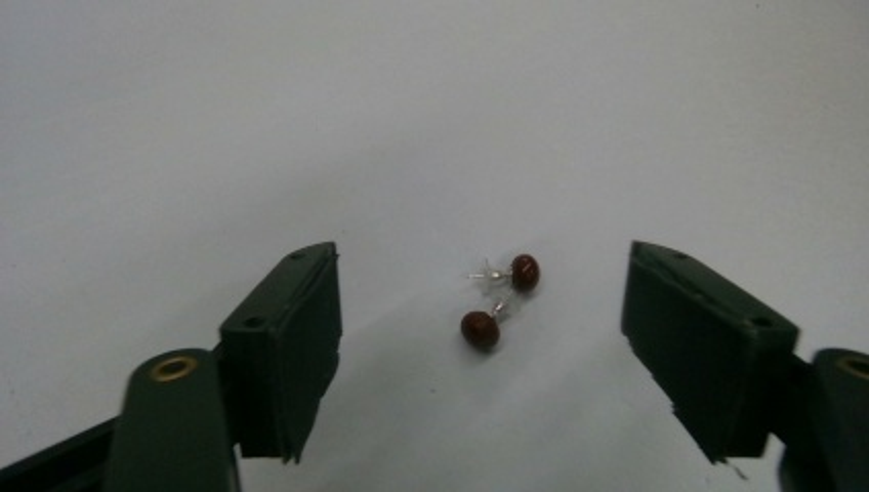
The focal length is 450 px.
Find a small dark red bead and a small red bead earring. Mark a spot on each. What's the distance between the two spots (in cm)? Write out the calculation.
Small dark red bead: pixel (480, 333), depth ≈ 12.5 cm
Small red bead earring: pixel (523, 273), depth ≈ 13.7 cm
Gap in the image plane ≈ 2.2 cm
Depth gap = 13.7 - 12.5 = 1.2 cm
Total distance = √(gap in the image plane² + depth gap²) = √(2.2² + 1.2²) = 2.5 cm
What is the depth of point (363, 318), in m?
0.132
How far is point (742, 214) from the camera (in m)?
0.158
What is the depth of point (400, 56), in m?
0.194
